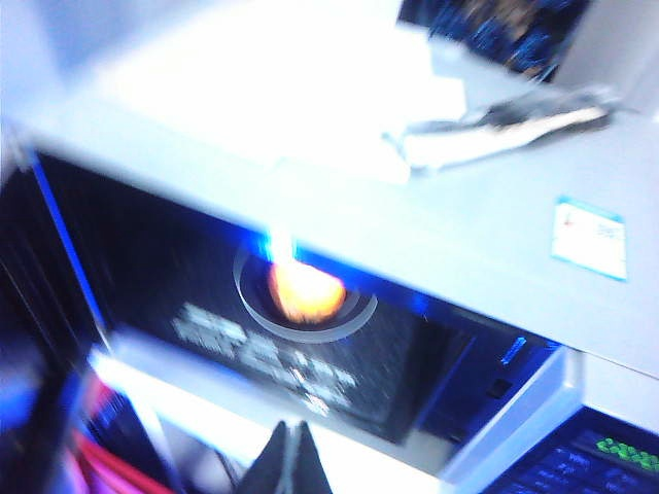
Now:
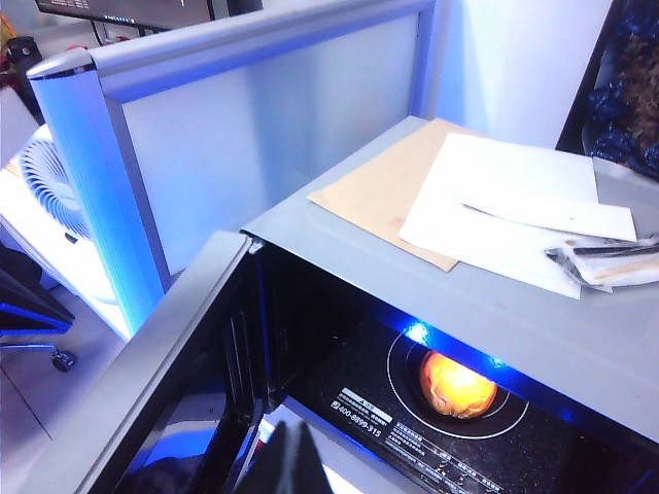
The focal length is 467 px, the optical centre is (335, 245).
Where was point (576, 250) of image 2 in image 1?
[409, 129]
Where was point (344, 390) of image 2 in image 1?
[190, 313]
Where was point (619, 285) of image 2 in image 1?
[450, 163]
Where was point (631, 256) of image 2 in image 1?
[463, 131]
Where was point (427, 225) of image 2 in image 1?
[249, 114]
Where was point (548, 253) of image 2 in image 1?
[382, 134]
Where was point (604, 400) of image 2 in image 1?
[436, 280]
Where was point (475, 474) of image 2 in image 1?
[331, 373]
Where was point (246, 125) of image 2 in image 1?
[15, 4]
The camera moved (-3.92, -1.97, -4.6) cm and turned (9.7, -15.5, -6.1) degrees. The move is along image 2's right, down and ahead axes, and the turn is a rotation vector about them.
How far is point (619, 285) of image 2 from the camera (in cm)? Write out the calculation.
In image 1: (450, 163)
Lens distortion: small
Corrected for the turn = (450, 163) rotated by (-9.7, 15.5, 6.1) degrees = (600, 260)
Disparity in y = 260 − 285 = -25 px
Pixels from centre = 260 − 245 = 15 px
Depth = (focal length × move down − pixels from centre × move ahead) ÷ disparity = (467 × (-1.97) − 15 × (-4.6)) ÷ (-25) = (-919.99 − (-69)) ÷ (-25) = -850.99 ÷ (-25) = 34.0 cm
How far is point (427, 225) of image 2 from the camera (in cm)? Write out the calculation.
In image 1: (249, 114)
Lens distortion: small
Corrected for the turn = (249, 114) rotated by (-9.7, 15.5, 6.1) degrees = (387, 196)
Disparity in x = 387 − 427 = -40 px
Pixels from centre = 387 − 335 = 52 px
Depth = (focal length × move right − pixels from centre × move ahead) ÷ disparity = (467 × (-3.92) − 52 × (-4.6)) ÷ (-40) = (-1830.64 − (-239.2)) ÷ (-40) = -1591.44 ÷ (-40) = 39.8 cm
